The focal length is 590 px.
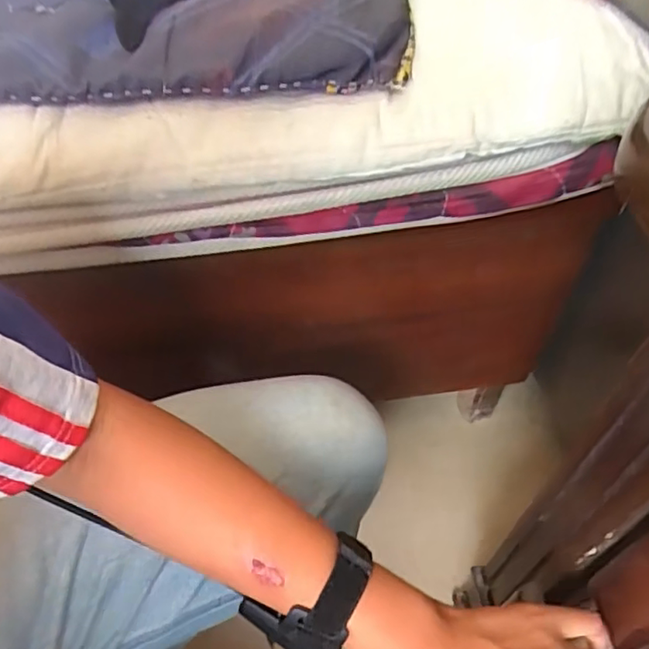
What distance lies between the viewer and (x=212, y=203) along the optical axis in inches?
15.73

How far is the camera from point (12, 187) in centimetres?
37.5

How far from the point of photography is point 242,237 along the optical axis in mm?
425

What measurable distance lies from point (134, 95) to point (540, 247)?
36.4 centimetres

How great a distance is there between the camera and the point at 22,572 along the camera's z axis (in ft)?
1.152

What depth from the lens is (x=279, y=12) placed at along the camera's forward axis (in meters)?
0.419

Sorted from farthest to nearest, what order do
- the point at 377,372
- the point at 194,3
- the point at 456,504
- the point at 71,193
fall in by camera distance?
1. the point at 456,504
2. the point at 377,372
3. the point at 194,3
4. the point at 71,193

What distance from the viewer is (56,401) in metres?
0.283

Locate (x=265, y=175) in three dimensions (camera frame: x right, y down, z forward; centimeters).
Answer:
(-3.8, -9.3, 38.8)

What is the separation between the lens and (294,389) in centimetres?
44.8

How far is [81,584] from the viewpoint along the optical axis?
357 mm

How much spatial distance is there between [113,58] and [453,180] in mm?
237

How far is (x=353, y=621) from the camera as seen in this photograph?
308mm

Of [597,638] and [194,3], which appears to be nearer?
[597,638]

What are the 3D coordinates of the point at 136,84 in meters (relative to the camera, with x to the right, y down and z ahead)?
(-0.115, -0.146, 0.378)

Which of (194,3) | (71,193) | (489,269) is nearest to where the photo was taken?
(71,193)

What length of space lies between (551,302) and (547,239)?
9.5 centimetres

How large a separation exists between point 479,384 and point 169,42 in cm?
49.1

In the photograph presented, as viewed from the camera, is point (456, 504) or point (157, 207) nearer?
point (157, 207)

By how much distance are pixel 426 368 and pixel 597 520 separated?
0.314 meters

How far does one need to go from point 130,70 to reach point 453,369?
44.2 cm

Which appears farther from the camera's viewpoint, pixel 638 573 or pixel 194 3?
pixel 194 3

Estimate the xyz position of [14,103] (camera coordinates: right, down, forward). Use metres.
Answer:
(-0.195, -0.137, 0.387)
